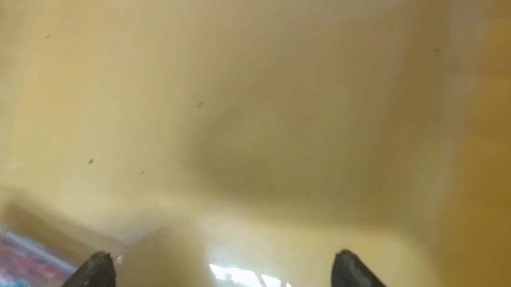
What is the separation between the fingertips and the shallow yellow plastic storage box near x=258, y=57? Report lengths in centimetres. approx. 8.0 centimetres
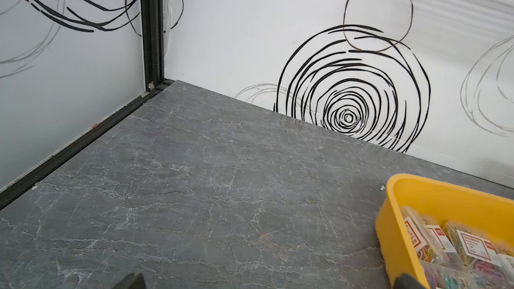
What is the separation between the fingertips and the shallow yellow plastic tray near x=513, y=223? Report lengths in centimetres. approx. 42.6 centimetres
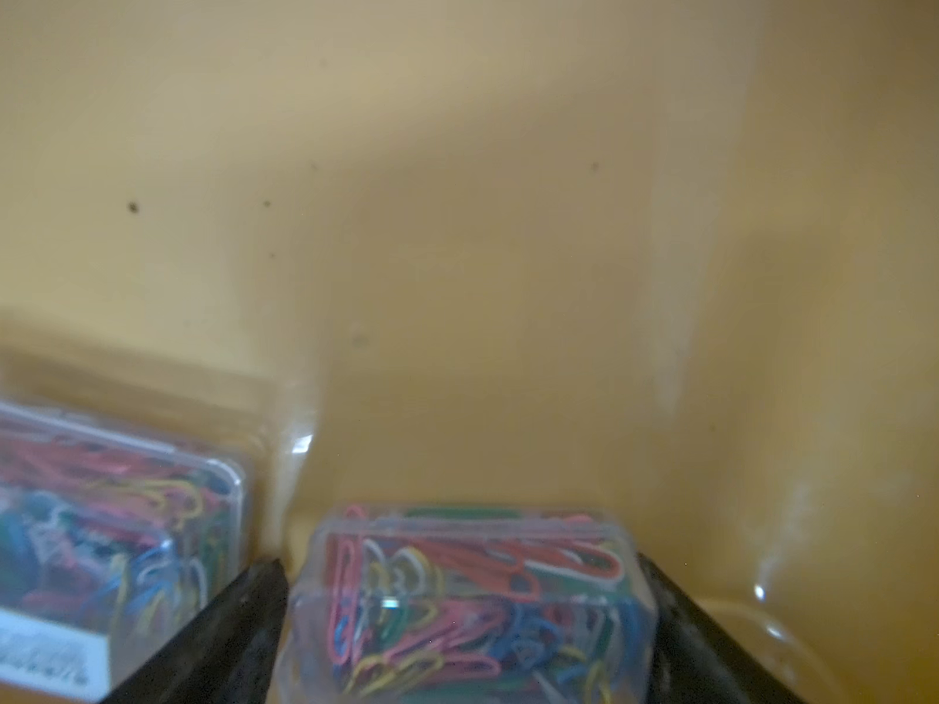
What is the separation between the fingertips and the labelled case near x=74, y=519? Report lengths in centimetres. approx. 7.9 centimetres
